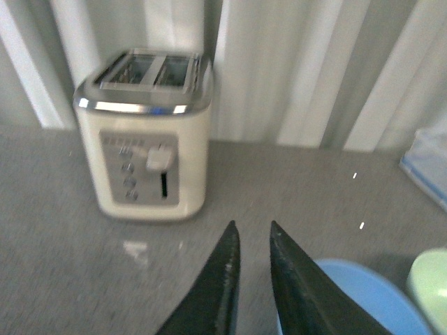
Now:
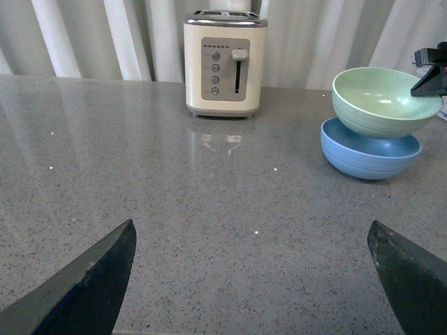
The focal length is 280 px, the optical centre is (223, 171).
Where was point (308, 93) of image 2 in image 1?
[279, 157]
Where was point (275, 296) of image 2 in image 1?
out of view
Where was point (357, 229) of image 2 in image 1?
out of view
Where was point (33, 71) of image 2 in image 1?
out of view
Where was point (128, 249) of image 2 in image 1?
on the gripper
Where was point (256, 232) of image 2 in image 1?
out of view
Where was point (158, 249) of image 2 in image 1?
out of view
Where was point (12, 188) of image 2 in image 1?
out of view
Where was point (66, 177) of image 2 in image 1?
out of view
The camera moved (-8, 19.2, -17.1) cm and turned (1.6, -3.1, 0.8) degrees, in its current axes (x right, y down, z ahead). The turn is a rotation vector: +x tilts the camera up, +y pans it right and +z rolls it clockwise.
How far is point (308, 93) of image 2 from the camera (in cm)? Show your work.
In image 1: (279, 157)
Lens distortion: small
Corrected for the turn = (279, 157) rotated by (-1.6, 3.1, -0.8) degrees = (295, 164)
Shift in y = 164 - 93 = 71 px
Pixels from centre = 164 - 171 = -7 px
Depth = (focal length * move down - pixels from centre * move ahead) / shift = (280 * 19.2 - (-7) * (-17.1)) / 71 = (5376 - 119.7) / 71 = 5256.3 / 71 = 74.0 cm
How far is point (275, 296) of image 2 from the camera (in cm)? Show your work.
In image 1: out of view, so can't triangulate
Estimated depth: about 24.0 cm
